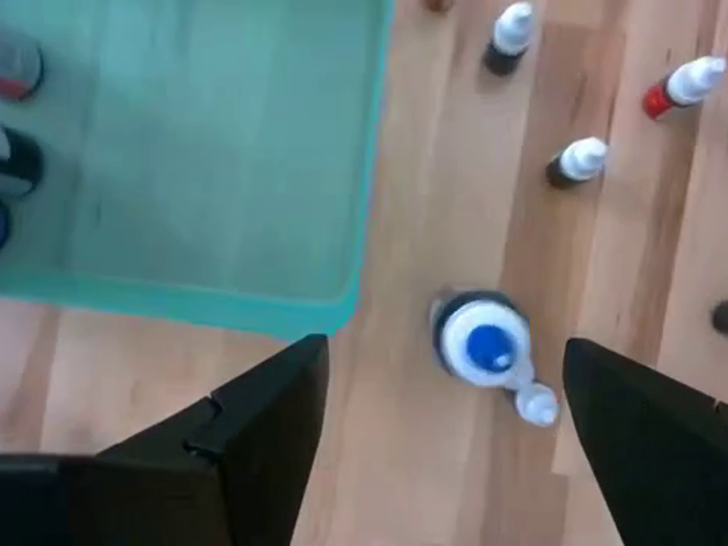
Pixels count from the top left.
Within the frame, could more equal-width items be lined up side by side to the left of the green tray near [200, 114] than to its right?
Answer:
no
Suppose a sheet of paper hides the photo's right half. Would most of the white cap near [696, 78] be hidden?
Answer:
yes
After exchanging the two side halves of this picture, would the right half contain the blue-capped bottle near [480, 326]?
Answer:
no
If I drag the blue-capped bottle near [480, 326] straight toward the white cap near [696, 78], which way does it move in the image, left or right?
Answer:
right
